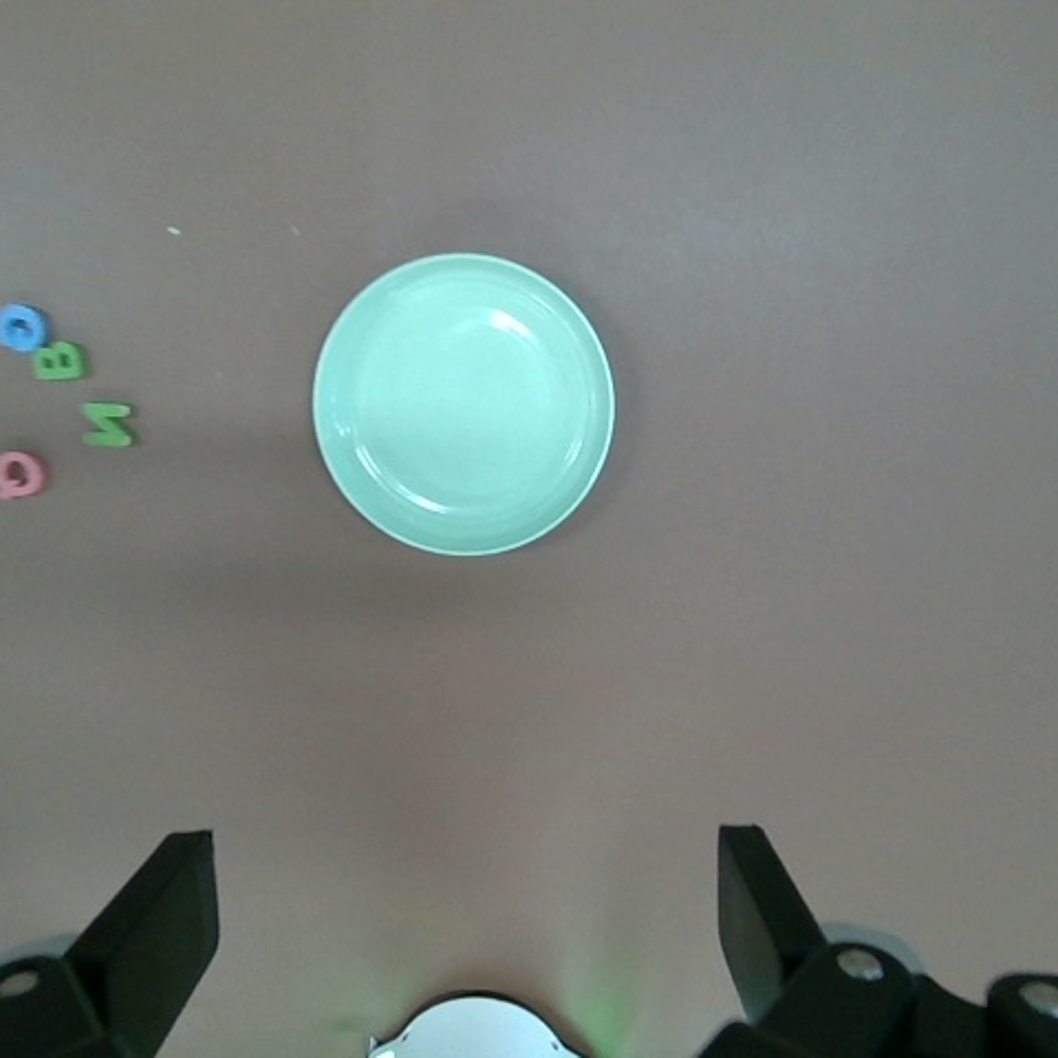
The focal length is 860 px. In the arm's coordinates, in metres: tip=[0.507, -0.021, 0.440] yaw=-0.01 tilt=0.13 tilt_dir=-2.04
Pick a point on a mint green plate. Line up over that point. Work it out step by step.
Mint green plate: pixel (461, 391)
Going straight down, the gripper lands at: (536, 474)
Error right in the picture ≈ -0.051 m
Error up in the picture ≈ 0.056 m
Picture right, in the arm's axes = (cos(yaw), sin(yaw)) = (cos(-0.01), sin(-0.01)) = (1.000, -0.010)
Picture up, in the arm's axes = (-sin(yaw), cos(yaw)) = (0.010, 1.000)
Move = error right × picture right + error up × picture up = -0.051 × (1.000, -0.010) + 0.056 × (0.010, 1.000) = (-0.050, 0.057) m
New position = tip + move = (0.507, -0.021) + (-0.050, 0.057) = (0.457, 0.036) m
Length of the move = √((-0.050)² + 0.057²) = 0.076 m
Already lined up (within 0.02 m)? 0.076 ≥ 0.02, so no
